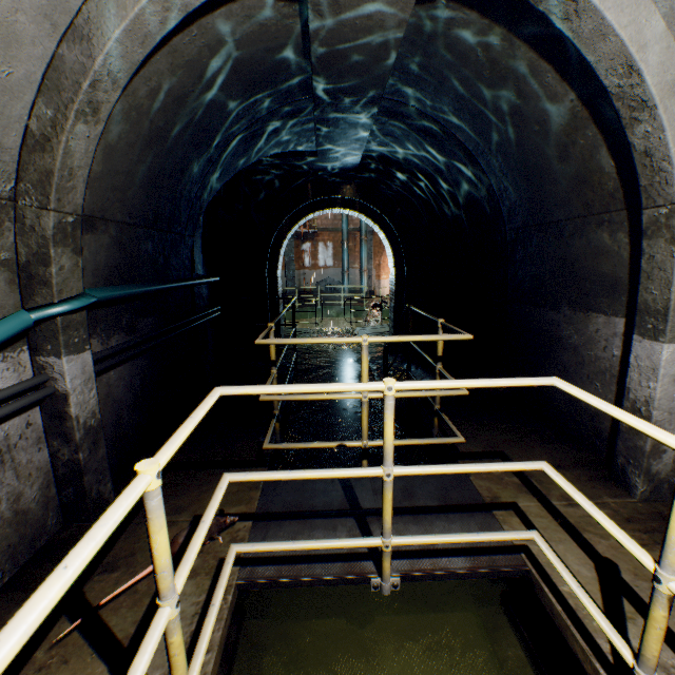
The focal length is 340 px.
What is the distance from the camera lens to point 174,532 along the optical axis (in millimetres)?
2404

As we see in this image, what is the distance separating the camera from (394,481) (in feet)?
9.65

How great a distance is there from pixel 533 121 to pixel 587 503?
334cm

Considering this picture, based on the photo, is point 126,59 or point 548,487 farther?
point 548,487

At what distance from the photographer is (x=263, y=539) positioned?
2348mm

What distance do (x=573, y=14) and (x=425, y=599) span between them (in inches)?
171

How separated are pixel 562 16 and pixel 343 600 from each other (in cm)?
453

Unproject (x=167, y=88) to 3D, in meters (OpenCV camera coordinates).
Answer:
(-1.39, -2.03, 2.75)

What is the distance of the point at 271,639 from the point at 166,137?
14.4 ft

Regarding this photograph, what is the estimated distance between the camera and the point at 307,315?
2073 cm

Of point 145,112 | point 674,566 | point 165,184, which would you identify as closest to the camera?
point 674,566

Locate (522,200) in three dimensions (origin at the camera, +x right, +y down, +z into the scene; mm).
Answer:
(2215, -1635, 4039)

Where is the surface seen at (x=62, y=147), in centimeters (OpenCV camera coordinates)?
(-160, -111, 196)

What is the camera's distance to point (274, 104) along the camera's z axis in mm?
4082

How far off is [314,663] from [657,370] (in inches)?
129

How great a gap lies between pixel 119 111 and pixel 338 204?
22.1ft

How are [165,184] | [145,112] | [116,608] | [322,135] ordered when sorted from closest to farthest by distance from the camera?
[116,608] → [145,112] → [165,184] → [322,135]

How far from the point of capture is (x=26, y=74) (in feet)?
5.93

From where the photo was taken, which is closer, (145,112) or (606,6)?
(606,6)

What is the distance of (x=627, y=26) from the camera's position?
1938 mm

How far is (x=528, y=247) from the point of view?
165 inches

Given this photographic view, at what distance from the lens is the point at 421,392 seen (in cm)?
295
